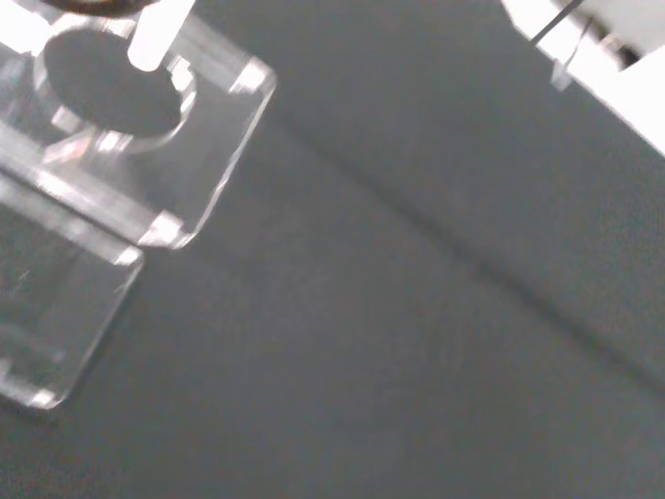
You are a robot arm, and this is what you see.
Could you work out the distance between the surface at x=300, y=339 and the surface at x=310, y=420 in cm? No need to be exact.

5

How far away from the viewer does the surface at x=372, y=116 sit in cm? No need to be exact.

54

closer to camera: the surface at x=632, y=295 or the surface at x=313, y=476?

surface at x=313, y=476

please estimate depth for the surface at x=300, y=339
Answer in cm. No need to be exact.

42

